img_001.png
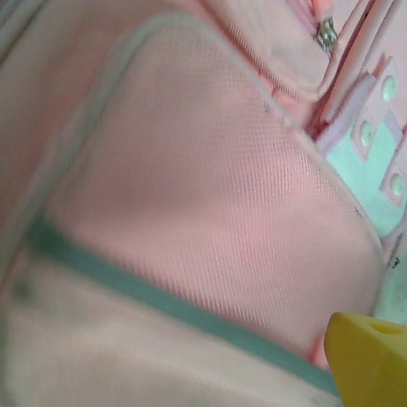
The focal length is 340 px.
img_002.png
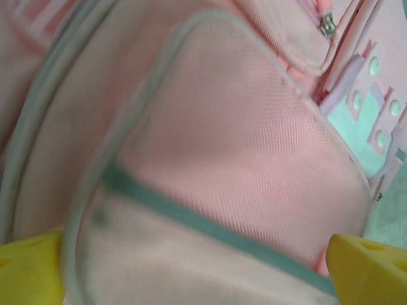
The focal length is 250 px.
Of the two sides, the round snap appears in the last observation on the right.
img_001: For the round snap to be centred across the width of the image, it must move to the left.
